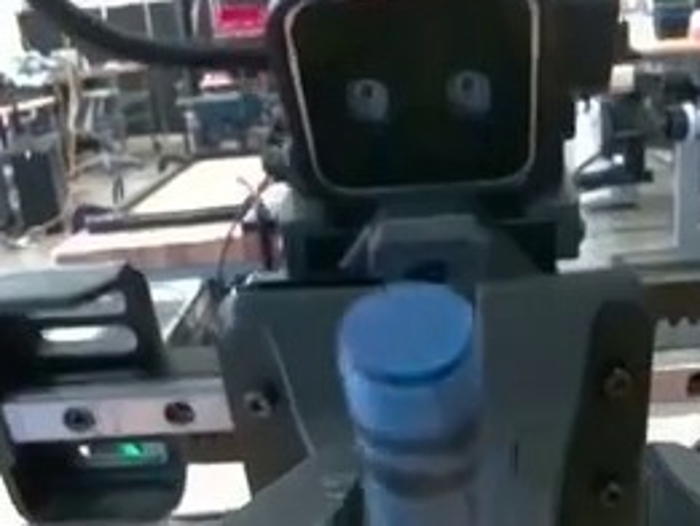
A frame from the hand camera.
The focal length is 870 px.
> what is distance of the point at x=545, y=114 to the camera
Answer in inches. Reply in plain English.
The camera is separated from the point at x=545, y=114 by 6.3 inches.
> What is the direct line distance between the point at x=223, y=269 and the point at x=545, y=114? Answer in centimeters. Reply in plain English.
As the crow flies, the point at x=223, y=269 to the point at x=545, y=114 is 129.8 centimeters.
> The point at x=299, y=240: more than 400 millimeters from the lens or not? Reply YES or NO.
NO
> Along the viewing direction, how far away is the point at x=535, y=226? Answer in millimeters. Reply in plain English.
The point at x=535, y=226 has a depth from the camera of 167 millimeters.
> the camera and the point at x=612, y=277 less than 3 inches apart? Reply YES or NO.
NO
